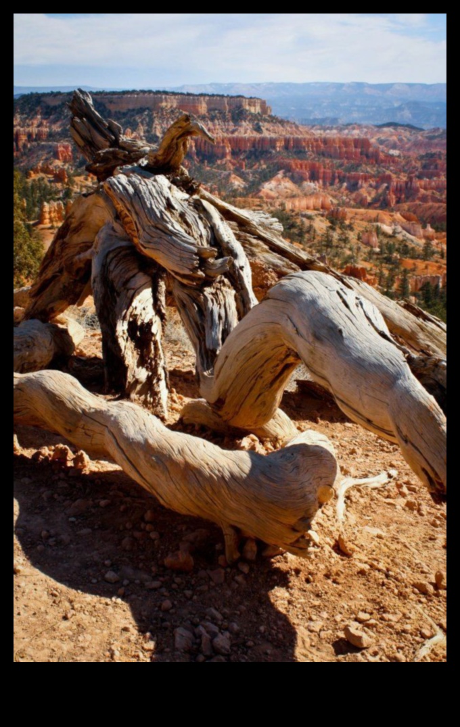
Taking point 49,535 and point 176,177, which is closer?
point 49,535

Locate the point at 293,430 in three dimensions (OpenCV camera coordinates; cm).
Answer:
(47, 49, 449)

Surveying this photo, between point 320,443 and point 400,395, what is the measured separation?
1019 mm

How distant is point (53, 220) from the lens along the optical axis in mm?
28719

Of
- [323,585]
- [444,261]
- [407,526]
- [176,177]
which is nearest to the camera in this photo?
[323,585]

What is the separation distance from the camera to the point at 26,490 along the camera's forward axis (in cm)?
346

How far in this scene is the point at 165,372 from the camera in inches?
194

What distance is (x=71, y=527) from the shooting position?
3.17 metres

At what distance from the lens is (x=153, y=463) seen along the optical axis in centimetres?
314

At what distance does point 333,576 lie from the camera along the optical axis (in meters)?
2.97

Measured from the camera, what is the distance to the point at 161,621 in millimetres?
2592

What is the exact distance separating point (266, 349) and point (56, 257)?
11.0 ft

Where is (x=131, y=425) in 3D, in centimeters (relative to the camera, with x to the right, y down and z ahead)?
(-54, 34, 335)

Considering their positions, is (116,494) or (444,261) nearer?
(116,494)

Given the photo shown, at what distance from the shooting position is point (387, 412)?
256 cm

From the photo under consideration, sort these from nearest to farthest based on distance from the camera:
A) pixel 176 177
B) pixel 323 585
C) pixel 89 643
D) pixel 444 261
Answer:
pixel 89 643, pixel 323 585, pixel 176 177, pixel 444 261

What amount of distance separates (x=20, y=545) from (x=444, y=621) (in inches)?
79.6

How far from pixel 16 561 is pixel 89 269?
3.73m

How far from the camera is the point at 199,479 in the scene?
3029 millimetres

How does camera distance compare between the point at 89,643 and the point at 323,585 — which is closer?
the point at 89,643

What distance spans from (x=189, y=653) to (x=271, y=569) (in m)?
0.69

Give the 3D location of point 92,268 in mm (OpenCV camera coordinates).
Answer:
(-1180, -815, 5203)

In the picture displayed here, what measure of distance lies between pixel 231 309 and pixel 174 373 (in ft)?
4.49
